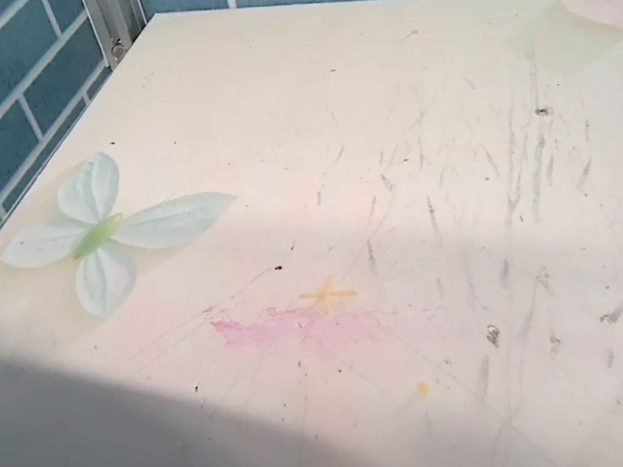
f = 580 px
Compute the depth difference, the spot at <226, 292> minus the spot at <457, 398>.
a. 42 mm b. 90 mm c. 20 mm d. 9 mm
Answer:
a.
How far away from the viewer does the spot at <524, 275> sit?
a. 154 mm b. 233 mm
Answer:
b.
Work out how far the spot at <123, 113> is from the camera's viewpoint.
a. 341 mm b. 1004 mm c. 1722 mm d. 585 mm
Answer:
a.
